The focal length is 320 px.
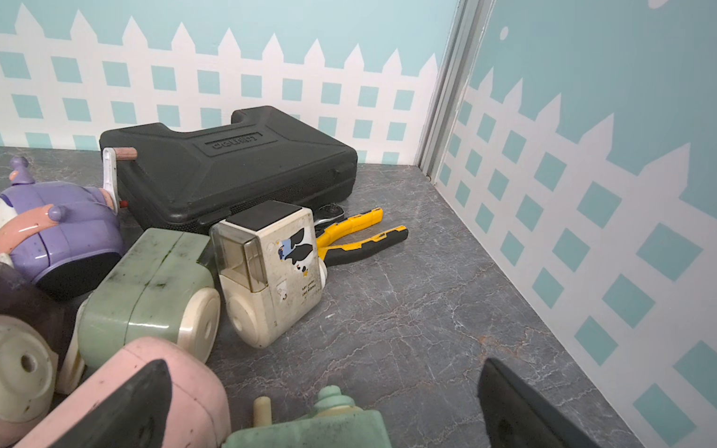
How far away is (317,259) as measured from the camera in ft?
0.794

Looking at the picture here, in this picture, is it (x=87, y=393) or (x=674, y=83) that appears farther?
(x=674, y=83)

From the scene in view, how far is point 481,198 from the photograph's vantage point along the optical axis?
0.474 meters

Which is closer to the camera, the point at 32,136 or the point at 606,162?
the point at 606,162

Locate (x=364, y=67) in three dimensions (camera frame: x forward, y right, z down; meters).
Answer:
(0.485, 0.007, -0.228)

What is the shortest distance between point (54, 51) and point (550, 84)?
2.008ft

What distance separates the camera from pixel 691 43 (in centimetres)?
25.0

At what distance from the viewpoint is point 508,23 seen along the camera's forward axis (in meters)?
0.414

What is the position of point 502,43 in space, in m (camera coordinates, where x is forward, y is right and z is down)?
(0.427, 0.186, -0.222)

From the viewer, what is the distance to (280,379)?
0.218 m

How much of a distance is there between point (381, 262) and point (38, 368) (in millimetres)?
266

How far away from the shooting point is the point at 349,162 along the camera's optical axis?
377 mm

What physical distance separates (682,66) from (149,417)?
0.377 m

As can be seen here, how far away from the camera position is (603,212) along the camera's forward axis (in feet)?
1.031

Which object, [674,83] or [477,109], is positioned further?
[477,109]

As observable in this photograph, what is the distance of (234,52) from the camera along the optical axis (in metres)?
0.426

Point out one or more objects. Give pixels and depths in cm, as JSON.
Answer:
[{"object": "black case", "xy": [233, 165], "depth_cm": 30.3}]

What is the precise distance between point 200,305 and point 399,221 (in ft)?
0.872
